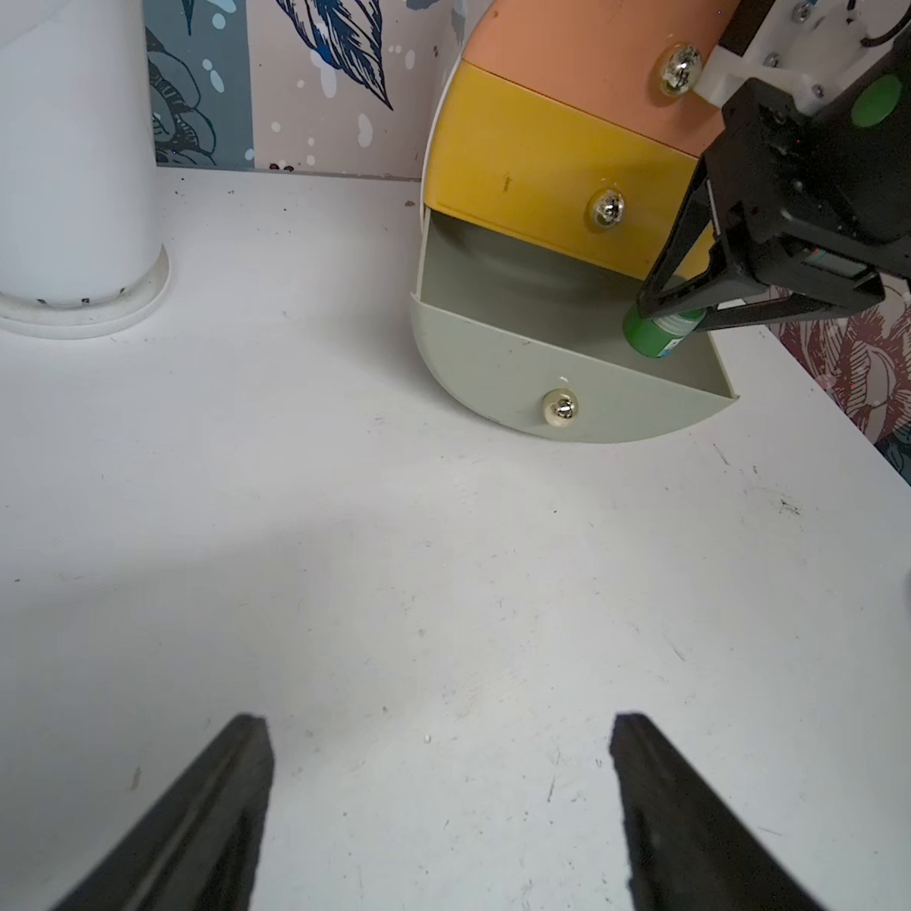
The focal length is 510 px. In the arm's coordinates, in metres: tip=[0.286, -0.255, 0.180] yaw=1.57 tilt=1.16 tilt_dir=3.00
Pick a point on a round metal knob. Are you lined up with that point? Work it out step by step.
Round metal knob: pixel (683, 58)
Where the gripper would land if it went straight down: (323, 817)
Gap right in the picture ≈ 0.117 m
Gap up in the picture ≈ 0.298 m
Picture right, in the arm's axes = (cos(yaw), sin(yaw)) = (cos(1.57), sin(1.57)) = (0.001, 1.000)
Picture up, in the arm's axes = (-sin(yaw), cos(yaw)) = (-1.000, 0.001)
Move = gap right × picture right + gap up × picture up = 0.117 × (0.001, 1.000) + 0.298 × (-1.000, 0.001) = (-0.298, 0.117) m
Goal = tip + move = (0.286, -0.255) + (-0.298, 0.117) = (-0.012, -0.138) m
Length of the move = √((-0.298)² + 0.117²) = 0.320 m
Lined up (within 0.02 m)? 0.320 ≥ 0.02, so no
